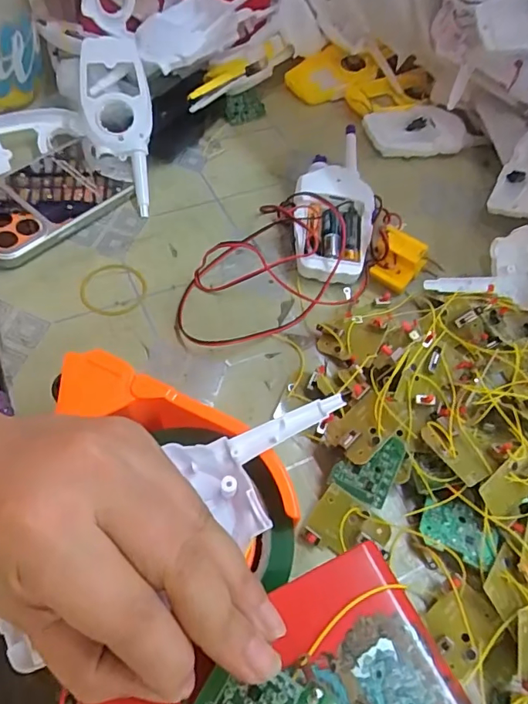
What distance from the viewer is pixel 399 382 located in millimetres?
316

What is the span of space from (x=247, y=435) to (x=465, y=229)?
31.6 cm

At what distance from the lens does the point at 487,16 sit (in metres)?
0.424

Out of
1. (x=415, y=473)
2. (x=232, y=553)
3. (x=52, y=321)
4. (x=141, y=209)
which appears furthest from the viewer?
(x=141, y=209)

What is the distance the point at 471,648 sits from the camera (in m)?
0.250

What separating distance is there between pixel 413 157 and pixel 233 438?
38.1 cm

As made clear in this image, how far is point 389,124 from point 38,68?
350mm

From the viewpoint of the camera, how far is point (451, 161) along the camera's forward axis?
48.6cm

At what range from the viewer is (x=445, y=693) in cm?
16.7

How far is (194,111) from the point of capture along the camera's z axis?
1.545ft

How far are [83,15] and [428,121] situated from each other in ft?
1.135

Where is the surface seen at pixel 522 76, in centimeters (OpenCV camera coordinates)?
(23.1, -24.5, 44.3)

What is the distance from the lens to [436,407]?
310mm

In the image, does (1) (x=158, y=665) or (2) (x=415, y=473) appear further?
(2) (x=415, y=473)

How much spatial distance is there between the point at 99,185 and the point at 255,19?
248 millimetres

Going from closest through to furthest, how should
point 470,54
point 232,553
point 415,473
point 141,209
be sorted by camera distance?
point 232,553, point 415,473, point 141,209, point 470,54

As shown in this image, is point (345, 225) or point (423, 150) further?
point (423, 150)

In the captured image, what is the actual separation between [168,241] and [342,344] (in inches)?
6.67

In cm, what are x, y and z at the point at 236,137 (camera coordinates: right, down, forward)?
(-2.7, -21.1, 48.9)

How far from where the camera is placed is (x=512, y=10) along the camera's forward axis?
0.430 m

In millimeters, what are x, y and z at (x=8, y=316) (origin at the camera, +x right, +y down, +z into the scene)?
(-181, -25, 351)

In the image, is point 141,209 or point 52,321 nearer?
point 52,321

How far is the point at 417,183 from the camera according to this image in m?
0.471
